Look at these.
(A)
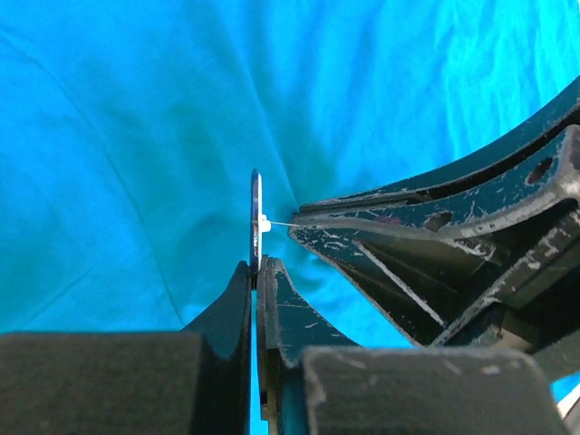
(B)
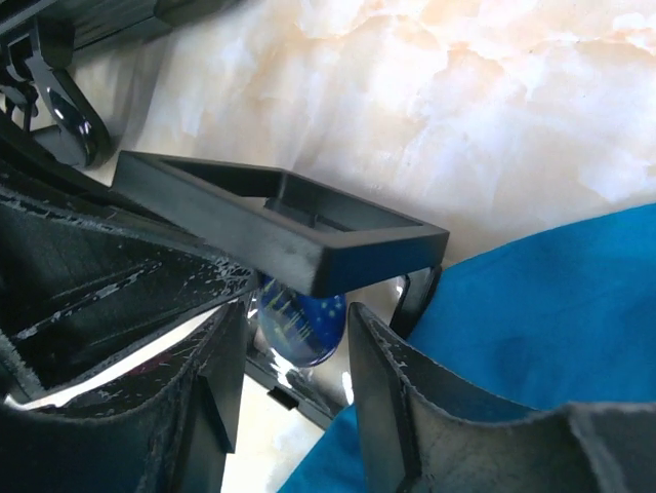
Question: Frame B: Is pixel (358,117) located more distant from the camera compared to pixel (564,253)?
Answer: Yep.

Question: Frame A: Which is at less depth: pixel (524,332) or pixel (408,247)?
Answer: Going with pixel (524,332).

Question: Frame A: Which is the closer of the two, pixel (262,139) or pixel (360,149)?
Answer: That would be pixel (262,139).

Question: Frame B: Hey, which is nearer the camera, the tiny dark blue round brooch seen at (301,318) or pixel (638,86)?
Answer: Closer: pixel (638,86)

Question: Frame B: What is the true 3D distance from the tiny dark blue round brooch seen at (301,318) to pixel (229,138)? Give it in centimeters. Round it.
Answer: About 9cm apart.

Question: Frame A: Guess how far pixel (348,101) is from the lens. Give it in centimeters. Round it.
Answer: It's roughly 22cm from the lens.

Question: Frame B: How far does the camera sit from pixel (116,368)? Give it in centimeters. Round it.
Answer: 23cm or so.

